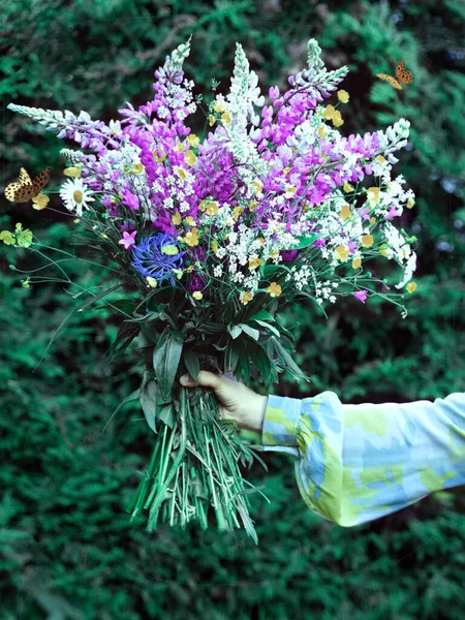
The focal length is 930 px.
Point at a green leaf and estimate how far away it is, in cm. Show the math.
Location: (167, 360)
Edge pixels: (162, 398), (168, 328)
Apparent size = sqrt((168 - 162)**2 + (398 - 328)**2) = 70 px
Actual size ~ 9.1 cm
Distance from the camera = focal length * actual size / apparent size = 930 * 9.1 / 70 = 120.9 cm
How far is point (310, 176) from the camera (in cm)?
118.8
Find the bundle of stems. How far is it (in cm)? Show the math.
Location: (196, 468)
Edge pixels: (203, 388), (203, 528)
Apparent size = 528 - 388 = 140 px
Actual size ~ 19.1 cm
Distance from the camera = focal length * actual size / apparent size = 930 * 19.1 / 140 = 126.9 cm
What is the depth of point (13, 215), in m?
1.577
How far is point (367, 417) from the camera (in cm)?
129.2
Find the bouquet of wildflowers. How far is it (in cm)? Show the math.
Location: (223, 250)
Edge pixels: (169, 519), (240, 48)
Apparent size = sqrt((240 - 169)**2 + (519 - 48)**2) = 476 px
Actual size ~ 61.4 cm
Distance from the camera = focal length * actual size / apparent size = 930 * 61.4 / 476 = 120.0 cm
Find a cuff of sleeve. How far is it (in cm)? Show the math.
Location: (281, 421)
Edge pixels: (276, 444), (286, 396)
Apparent size = sqrt((286 - 276)**2 + (444 - 396)**2) = 49 px
Actual size ~ 6.9 cm
Distance from the camera = focal length * actual size / apparent size = 930 * 6.9 / 49 = 131.0 cm
